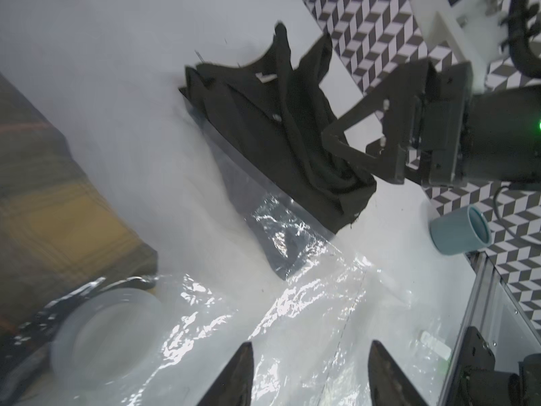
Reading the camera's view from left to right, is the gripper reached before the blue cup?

Yes

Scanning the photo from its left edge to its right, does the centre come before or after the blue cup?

Before

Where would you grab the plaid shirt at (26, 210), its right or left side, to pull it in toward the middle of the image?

Right

